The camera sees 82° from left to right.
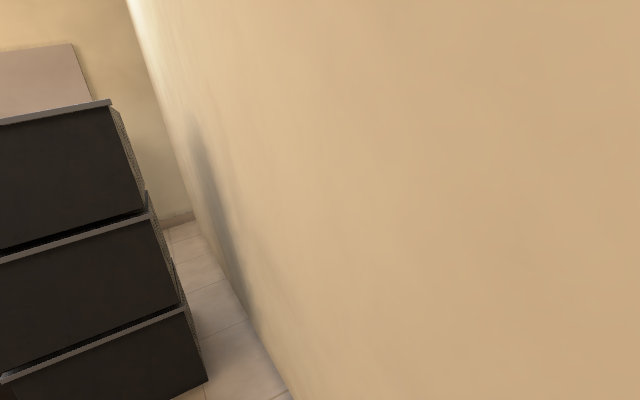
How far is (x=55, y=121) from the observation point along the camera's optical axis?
853 millimetres

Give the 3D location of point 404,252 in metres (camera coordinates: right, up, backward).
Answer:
(0.062, -0.038, -0.268)

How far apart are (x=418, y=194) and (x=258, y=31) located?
274 mm

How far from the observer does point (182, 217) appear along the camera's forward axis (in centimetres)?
301.9

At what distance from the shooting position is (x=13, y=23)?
2386mm

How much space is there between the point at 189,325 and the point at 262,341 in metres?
0.27

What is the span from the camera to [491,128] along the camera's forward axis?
0.553 feet

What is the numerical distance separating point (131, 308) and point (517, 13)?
1.12 meters

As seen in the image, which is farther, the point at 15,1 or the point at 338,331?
the point at 15,1

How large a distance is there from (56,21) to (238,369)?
2.65 meters

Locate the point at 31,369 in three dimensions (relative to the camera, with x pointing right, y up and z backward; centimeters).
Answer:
(-74.1, -43.5, -94.4)

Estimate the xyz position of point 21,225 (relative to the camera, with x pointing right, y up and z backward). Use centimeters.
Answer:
(-69.8, -6.0, -85.9)

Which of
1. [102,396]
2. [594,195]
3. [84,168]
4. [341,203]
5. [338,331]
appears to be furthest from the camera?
[102,396]

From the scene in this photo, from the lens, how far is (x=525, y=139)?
15.5cm

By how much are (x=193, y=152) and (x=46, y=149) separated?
1.897 ft

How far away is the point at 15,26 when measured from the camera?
2392 mm

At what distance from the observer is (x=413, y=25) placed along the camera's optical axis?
19.2cm

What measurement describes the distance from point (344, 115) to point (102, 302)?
0.98 metres

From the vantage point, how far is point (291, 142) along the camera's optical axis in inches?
16.13

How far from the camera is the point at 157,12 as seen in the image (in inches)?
43.08

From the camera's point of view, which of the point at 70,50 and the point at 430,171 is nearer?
the point at 430,171

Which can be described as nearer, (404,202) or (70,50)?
(404,202)

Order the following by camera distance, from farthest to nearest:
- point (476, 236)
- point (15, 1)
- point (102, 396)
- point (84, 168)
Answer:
point (15, 1)
point (102, 396)
point (84, 168)
point (476, 236)
